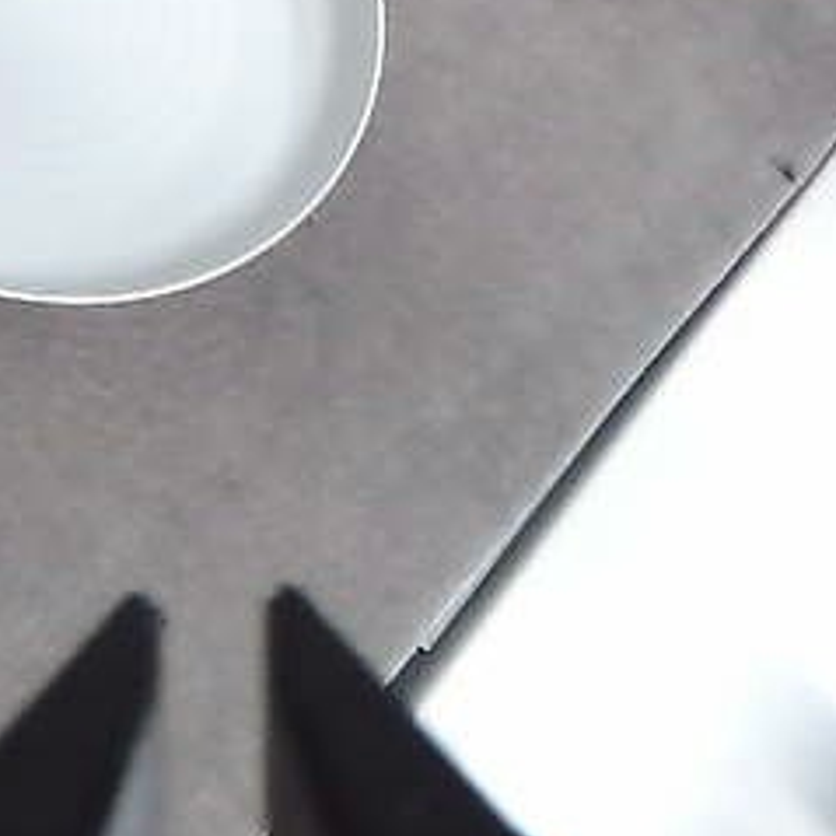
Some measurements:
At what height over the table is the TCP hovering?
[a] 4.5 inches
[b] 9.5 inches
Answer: b
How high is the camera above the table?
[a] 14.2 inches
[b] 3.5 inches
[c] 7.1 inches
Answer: a
